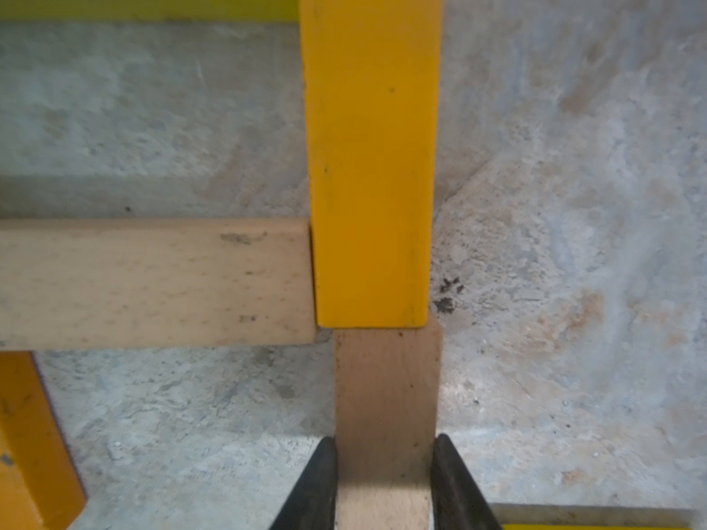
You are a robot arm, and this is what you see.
Report the yellow block @ (360, 203)'s offset above or below the gripper's aim line in the end effector's frame. (in cm) Use a full sentence.
Answer: Aligning the fingers with the yellow block @ (360, 203), as seen in the wrist camera, takes a vertical move of 7.2 cm up.
To get my fingers lined up with the yellow block @ (360, 203), which way and how far do I move sideways? (in cm) Use a full sentence.
Answer: Centering the tool tip on the yellow block @ (360, 203) calls for a sideways translation of 0.6 cm to the left.
